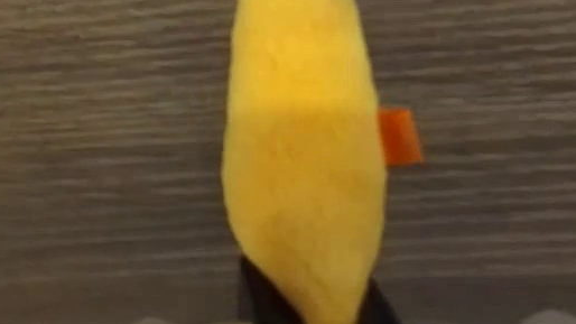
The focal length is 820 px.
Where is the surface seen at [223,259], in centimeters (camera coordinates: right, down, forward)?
(-1.8, 2.6, 22.2)

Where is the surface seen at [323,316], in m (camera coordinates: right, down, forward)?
(0.006, 0.027, 0.142)

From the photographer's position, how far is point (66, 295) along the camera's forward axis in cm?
22.3

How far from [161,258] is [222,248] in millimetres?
17

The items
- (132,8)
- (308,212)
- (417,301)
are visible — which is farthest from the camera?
(417,301)

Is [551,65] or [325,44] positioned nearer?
[325,44]

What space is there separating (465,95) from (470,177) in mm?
21

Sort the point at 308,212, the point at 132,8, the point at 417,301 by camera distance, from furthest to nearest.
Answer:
the point at 417,301
the point at 132,8
the point at 308,212

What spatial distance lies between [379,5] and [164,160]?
66 millimetres

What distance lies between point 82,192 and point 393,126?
88 mm

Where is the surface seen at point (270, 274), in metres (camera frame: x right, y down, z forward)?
(-0.003, 0.021, 0.152)

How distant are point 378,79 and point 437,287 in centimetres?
5.9

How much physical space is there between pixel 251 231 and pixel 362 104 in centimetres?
2.9

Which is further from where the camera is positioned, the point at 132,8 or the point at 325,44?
the point at 132,8

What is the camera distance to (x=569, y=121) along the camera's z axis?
21.4 cm

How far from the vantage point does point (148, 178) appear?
0.705 ft

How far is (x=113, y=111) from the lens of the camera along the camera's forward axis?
0.687 feet

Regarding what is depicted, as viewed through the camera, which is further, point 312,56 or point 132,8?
point 132,8

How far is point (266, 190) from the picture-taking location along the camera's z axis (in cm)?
14.1

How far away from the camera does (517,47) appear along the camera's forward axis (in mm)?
209

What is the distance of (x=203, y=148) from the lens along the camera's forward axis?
0.213 m

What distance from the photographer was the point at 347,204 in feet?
0.464

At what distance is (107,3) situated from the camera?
7.95 inches
